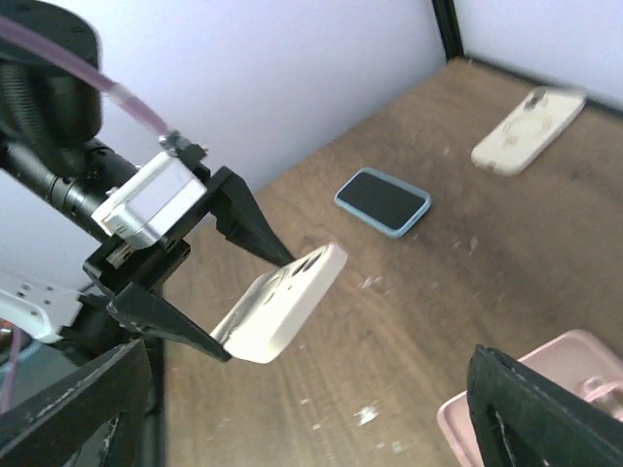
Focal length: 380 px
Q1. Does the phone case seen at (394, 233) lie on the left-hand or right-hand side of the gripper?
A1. Right.

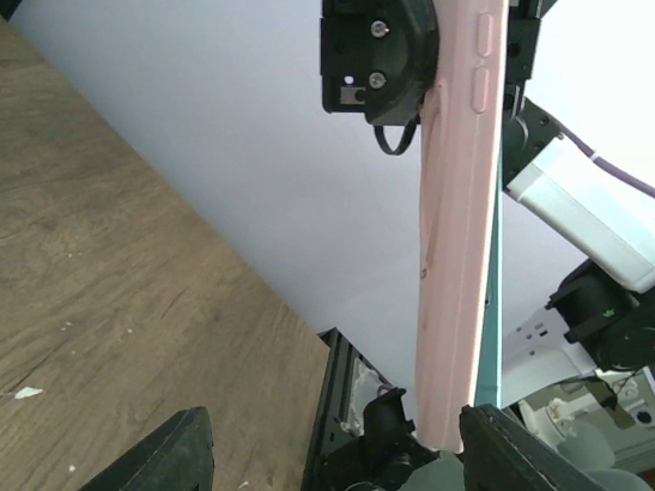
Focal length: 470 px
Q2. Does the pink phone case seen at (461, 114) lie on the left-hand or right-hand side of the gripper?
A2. Right.

